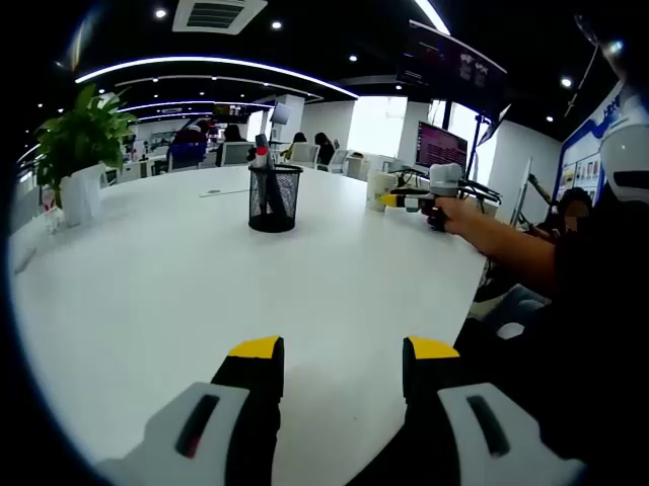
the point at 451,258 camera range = 0.348 m.
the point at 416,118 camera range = 4.116 m.
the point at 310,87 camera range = 4.822 m.
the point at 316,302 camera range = 0.202 m.
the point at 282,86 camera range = 4.479 m.
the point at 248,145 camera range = 2.398 m.
